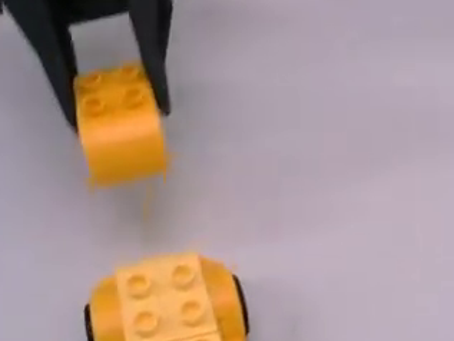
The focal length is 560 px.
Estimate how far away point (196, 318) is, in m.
0.196
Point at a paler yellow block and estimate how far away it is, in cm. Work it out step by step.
Pixel: (121, 126)
Endpoints: (78, 134), (159, 115)
Apparent span = √((159 - 78)² + (134 - 115)²) = 83 px
Actual span ≈ 3.2 cm
Distance from the camera = focal length · actual span / apparent span = 560 · 3.2 / 83 = 21.6 cm
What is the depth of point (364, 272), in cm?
26.8
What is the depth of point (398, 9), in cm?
43.6
